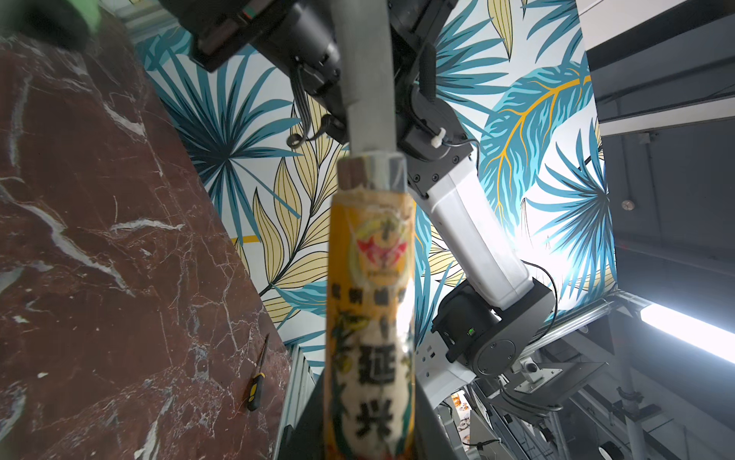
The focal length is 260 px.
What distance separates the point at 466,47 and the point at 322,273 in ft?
2.003

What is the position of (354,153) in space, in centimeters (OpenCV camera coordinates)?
(-0.3, -1.7, 6.1)

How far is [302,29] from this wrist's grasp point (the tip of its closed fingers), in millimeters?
170

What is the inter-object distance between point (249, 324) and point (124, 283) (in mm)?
249

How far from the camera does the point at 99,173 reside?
0.296 m

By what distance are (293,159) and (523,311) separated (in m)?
0.518

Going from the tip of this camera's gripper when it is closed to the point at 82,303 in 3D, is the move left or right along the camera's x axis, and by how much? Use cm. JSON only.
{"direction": "left", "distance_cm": 25.4}

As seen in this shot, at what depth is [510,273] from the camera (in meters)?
0.300

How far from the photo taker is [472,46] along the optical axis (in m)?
0.599

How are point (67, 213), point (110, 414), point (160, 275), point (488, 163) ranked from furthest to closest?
point (488, 163) → point (160, 275) → point (67, 213) → point (110, 414)

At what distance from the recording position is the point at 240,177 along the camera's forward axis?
1.927 feet

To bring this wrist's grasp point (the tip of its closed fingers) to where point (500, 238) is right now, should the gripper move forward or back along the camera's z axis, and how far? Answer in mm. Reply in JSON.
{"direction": "forward", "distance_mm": 192}

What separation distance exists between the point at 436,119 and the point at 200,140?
1.820 ft

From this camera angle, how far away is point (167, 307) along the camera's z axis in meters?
0.317

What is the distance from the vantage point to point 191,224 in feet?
1.417

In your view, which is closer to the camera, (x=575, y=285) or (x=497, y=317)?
(x=497, y=317)

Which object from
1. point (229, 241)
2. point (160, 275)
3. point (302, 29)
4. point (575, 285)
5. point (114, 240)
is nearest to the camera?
point (302, 29)

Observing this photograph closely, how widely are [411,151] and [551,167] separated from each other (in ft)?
2.078

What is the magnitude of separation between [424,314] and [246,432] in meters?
0.486

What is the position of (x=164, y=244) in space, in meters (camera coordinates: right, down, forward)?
(-0.278, 0.019, 0.354)

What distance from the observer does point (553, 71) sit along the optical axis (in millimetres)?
630

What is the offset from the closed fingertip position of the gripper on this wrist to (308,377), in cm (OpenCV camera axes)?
(-15.1, 31.1, 57.5)

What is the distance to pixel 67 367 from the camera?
0.202m

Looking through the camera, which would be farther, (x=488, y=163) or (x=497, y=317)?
(x=488, y=163)

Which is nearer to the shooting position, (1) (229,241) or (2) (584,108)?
(1) (229,241)

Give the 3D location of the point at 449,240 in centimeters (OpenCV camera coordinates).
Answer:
(9.1, 1.1, 28.4)

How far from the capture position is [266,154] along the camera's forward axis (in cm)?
58.5
